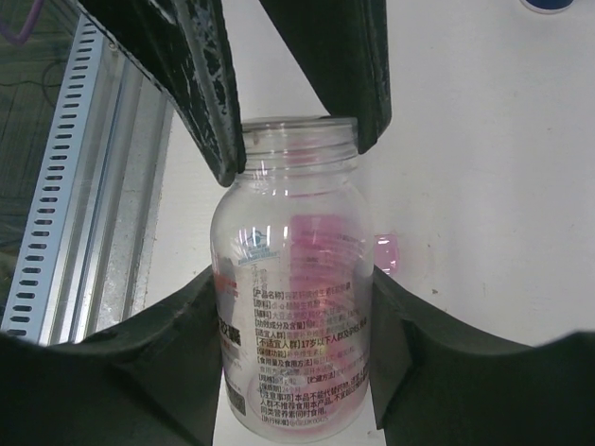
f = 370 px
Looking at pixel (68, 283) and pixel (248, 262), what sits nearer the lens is pixel (248, 262).
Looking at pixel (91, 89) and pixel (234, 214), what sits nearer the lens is pixel (234, 214).
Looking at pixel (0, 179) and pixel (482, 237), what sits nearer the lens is pixel (482, 237).
